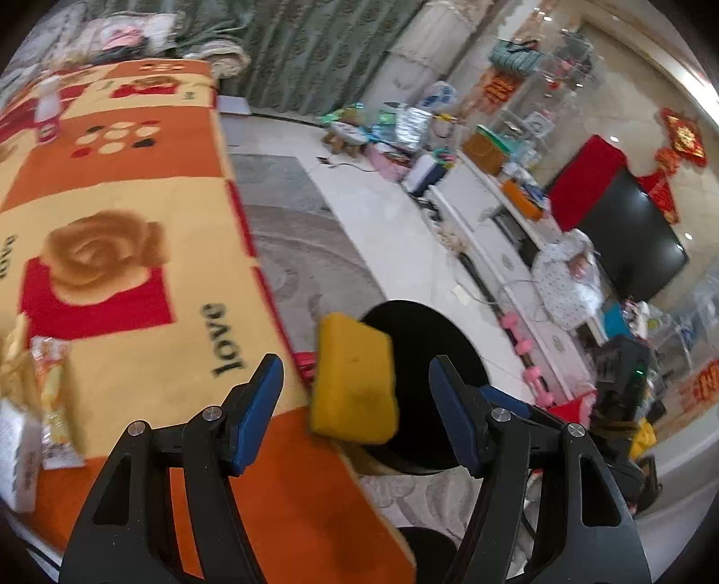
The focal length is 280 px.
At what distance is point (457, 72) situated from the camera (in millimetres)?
1611

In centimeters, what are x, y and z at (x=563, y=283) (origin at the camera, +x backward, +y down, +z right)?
(-106.2, -4.8, 100.2)

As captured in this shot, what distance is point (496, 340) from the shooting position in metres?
1.26

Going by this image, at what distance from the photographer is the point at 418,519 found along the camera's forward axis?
580mm

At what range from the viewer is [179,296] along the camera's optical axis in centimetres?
18.3

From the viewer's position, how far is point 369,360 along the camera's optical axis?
21.0cm

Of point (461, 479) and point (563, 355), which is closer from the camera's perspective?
point (461, 479)

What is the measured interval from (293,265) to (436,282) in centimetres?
69.3

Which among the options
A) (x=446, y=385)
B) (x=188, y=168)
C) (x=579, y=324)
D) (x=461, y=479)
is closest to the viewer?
(x=446, y=385)

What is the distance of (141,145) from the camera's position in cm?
24.4

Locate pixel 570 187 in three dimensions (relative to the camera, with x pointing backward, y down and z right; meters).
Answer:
(-1.209, -0.640, 1.293)

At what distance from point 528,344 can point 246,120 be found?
185.9 cm

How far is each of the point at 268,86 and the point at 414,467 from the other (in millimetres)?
2196

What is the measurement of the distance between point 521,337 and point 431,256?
670 millimetres

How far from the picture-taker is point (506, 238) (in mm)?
1346

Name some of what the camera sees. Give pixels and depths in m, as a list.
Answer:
- yellow sponge (354, 380): 0.189 m

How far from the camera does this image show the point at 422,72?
1.56 m

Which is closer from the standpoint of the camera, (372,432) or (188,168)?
(372,432)
